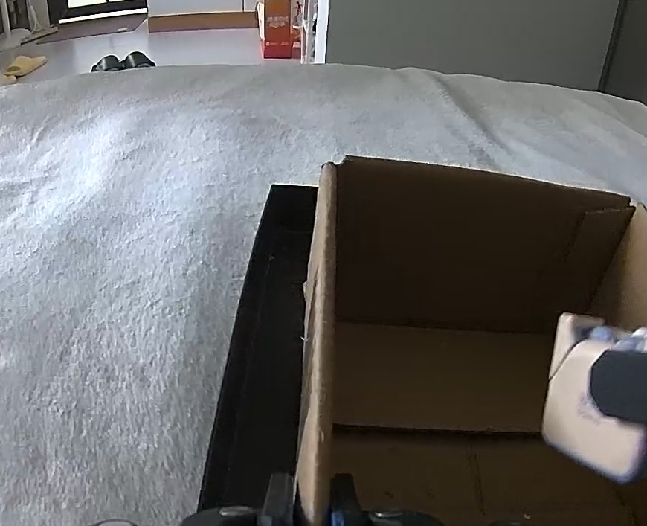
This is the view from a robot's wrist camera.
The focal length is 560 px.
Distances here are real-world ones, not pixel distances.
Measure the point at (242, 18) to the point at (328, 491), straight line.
approx 263.1 centimetres
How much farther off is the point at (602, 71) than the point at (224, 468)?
The point at (602, 71) sits 131.2 centimetres further back.
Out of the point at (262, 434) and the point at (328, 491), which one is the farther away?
Probably the point at (262, 434).
